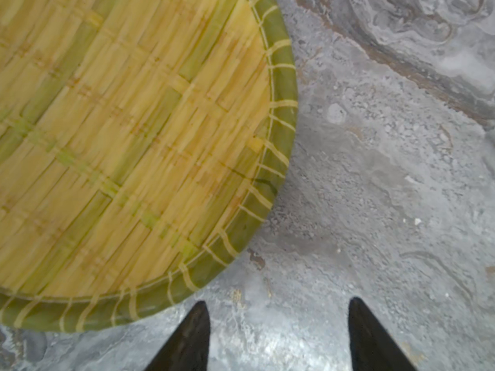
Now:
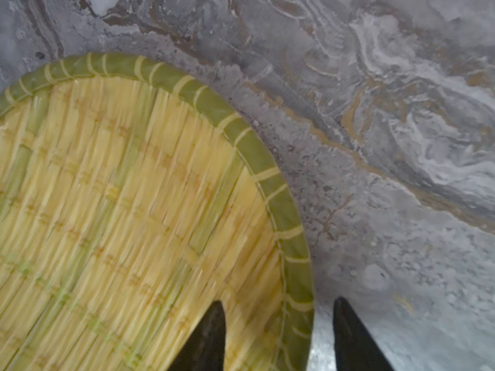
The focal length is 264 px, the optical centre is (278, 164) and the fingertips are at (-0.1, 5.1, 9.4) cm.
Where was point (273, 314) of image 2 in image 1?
[261, 122]
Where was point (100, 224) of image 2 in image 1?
[77, 53]
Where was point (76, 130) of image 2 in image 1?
out of view
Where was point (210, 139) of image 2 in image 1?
out of view
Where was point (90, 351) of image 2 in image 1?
[58, 183]
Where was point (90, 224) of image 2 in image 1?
[64, 52]
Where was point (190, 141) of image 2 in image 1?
out of view
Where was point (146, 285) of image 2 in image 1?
[129, 116]
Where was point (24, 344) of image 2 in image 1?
out of view
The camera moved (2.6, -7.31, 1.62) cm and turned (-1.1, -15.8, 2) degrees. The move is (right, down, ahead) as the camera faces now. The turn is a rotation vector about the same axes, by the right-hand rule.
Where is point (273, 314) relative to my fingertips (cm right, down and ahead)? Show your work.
Same point in image 1: (261, 122)
Lens distortion: small
Corrected for the turn = (261, 122) rotated by (1.1, 15.8, -2) degrees = (333, 115)
Parallax in y = 115 − 314 = -199 px
Pixels from centre = 115 − 164 = -49 px
Depth = (focal length × move down − pixels from centre × move ahead) / parallax = (264 × (-7.31) − (-49) × 1.62) / (-199) = (-1929.84 − (-79.38)) / (-199) = -1850.46 / (-199) = 9.3 cm
Right of the camera ≈ -0.2 cm
Down from the camera ≈ 4.9 cm
Offset = (right, down, depth) − fingertips = (-0.2, 4.9, 9.3) − (-0.1, 5.1, 9.4) = (-0.1, -0.2, -0.1) cm
Between the fingers? yes
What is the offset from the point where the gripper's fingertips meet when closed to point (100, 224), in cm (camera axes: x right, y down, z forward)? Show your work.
Same point in image 1: (77, 53)
Lens distortion: small
Corrected for the turn = (77, 53) rotated by (1.1, 15.8, -2) degrees = (170, 69)
Parallax in y = 69 − 224 = -155 px
Pixels from centre = 69 − 164 = -95 px
Depth = (focal length × move down − pixels from centre × move ahead) / parallax = (264 × (-7.31) − (-95) × 1.62) / (-155) = (-1929.84 − (-153.9)) / (-155) = -1775.94 / (-155) = 11.5 cm
Right of the camera ≈ -7.8 cm
Down from the camera ≈ 2.4 cm
Offset = (right, down, depth) − fingertips = (-7.8, 2.4, 11.5) − (-0.1, 5.1, 9.4) = (-7.7, -2.7, 2.1) cm
Between the fingers? no
